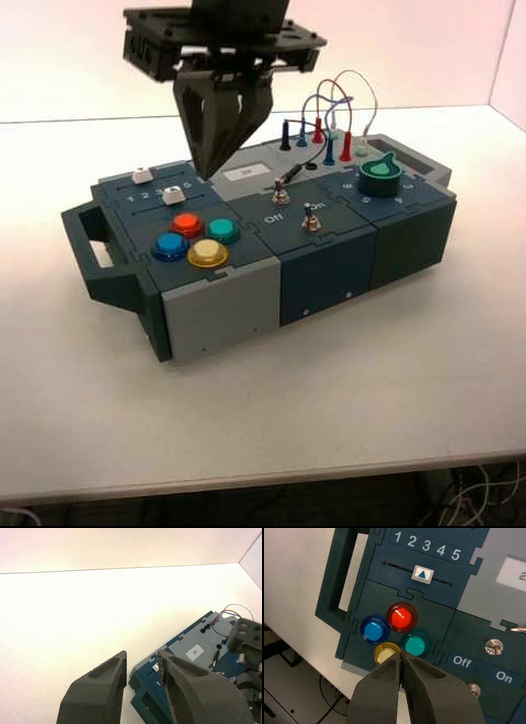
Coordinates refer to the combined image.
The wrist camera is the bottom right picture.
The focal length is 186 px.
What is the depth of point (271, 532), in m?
0.29
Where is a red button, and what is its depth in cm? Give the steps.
Position in the image: (402, 616)
Endpoints: (386, 613), (417, 620)
Apparent size = √((417 - 386)² + (620 - 613)²) = 32 px
Physical size ≈ 3.3 cm
Distance = focal length · physical size / apparent size = 186 · 3.3 / 32 = 19.2 cm
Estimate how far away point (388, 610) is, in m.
0.20
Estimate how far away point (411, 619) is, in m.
0.19
